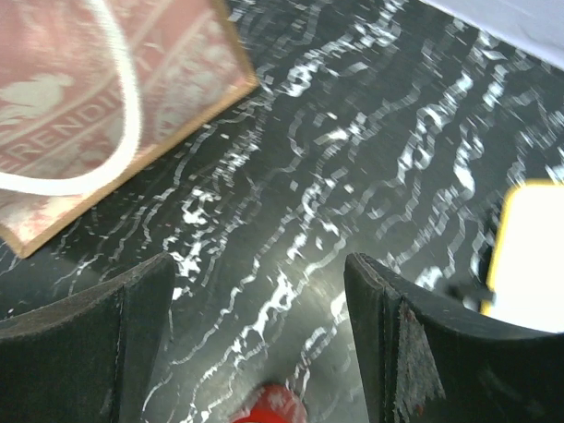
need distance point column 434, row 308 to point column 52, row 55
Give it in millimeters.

approx 278 mm

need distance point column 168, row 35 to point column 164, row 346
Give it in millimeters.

approx 294 mm

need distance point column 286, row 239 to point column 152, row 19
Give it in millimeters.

approx 233 mm

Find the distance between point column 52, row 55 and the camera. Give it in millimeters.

Estimated at 242 mm.

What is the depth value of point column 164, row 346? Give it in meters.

Roughly 0.363 m.

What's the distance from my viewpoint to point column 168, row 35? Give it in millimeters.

About 316 mm from the camera.

